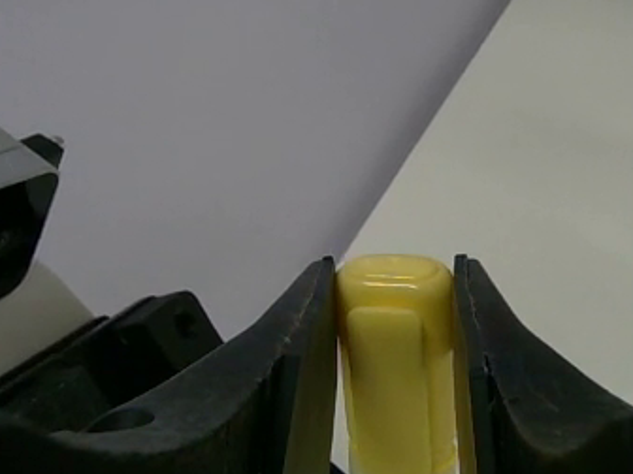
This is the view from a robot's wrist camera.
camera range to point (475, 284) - 5.0 in
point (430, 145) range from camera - 25.7 in
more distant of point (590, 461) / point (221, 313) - Point (221, 313)
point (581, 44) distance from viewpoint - 22.2 in
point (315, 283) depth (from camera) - 5.3 in
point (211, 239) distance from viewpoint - 25.8 in
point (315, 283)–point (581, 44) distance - 19.9 in
